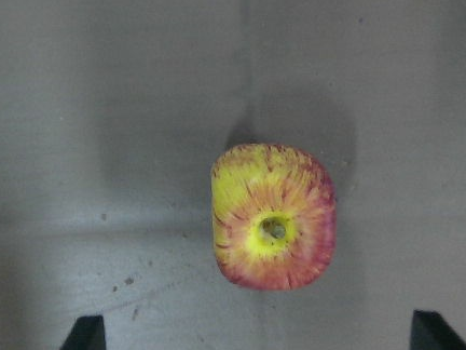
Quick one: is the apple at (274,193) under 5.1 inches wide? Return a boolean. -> True
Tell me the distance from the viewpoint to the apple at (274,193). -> Approximately 22 centimeters.
